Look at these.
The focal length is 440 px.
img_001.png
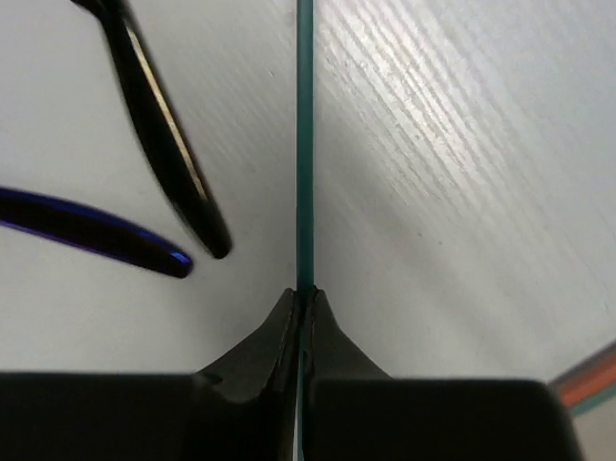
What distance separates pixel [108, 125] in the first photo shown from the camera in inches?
~6.8 inches
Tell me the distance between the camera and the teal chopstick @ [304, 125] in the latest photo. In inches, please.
~6.5 inches
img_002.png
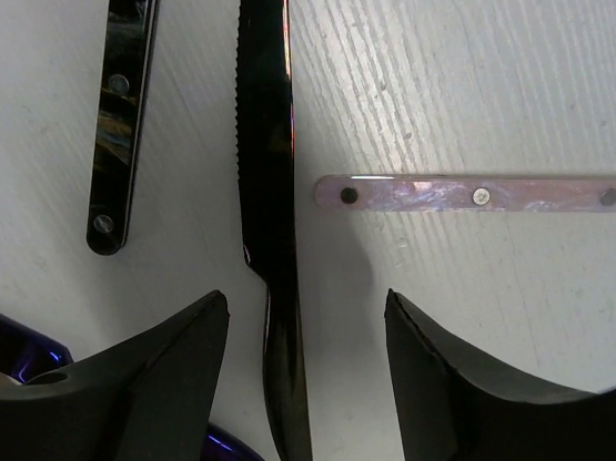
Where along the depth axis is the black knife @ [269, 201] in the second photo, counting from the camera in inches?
~5.9 inches
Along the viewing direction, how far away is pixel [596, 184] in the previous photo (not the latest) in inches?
~6.3 inches
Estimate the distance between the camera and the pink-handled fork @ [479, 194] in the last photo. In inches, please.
~5.9 inches
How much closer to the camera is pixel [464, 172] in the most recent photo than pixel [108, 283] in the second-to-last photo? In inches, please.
1.3 inches
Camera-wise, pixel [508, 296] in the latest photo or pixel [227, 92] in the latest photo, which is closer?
pixel [227, 92] in the latest photo
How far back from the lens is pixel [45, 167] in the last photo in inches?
~6.0 inches
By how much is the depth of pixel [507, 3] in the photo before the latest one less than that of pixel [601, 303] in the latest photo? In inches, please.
0.9 inches
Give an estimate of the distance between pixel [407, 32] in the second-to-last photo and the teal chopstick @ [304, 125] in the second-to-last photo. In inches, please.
~1.9 inches
